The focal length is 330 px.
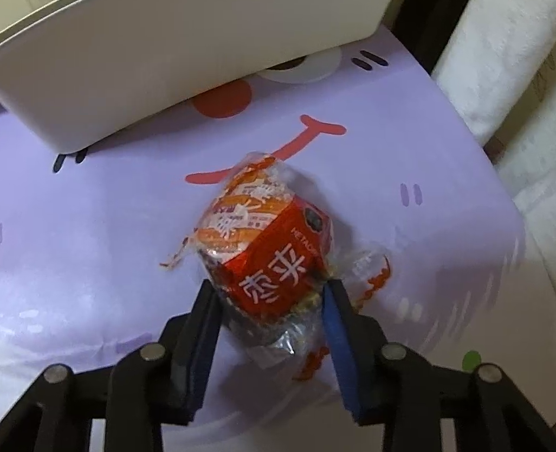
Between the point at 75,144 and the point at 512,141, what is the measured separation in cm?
30.0

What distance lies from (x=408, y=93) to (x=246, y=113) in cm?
10.8

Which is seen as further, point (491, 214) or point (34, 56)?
point (491, 214)

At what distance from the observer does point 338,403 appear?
132 mm

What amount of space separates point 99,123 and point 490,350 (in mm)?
237

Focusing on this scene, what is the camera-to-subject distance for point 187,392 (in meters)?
0.071

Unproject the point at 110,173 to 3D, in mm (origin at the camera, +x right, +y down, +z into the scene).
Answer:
(-91, -27, 163)

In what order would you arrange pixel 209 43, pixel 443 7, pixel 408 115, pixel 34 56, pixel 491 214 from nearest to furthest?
pixel 34 56 < pixel 209 43 < pixel 491 214 < pixel 408 115 < pixel 443 7

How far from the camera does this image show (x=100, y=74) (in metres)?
0.121

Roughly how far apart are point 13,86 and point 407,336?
0.683ft

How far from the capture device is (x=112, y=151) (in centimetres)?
16.7

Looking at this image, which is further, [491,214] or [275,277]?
[491,214]

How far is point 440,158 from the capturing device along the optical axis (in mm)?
179

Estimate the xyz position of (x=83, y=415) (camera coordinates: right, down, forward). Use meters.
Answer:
(-0.050, 0.050, 0.065)

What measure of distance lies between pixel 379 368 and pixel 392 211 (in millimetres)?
103

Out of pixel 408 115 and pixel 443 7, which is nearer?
pixel 408 115

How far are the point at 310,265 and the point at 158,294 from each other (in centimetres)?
7.2

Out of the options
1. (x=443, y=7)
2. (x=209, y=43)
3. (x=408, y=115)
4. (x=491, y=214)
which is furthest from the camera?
(x=443, y=7)

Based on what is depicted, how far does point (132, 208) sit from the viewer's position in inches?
6.19

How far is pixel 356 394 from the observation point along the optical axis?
7.4cm

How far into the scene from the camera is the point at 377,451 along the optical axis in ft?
0.408

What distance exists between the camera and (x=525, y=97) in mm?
179

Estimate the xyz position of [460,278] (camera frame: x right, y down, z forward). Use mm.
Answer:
(96, 29, 154)
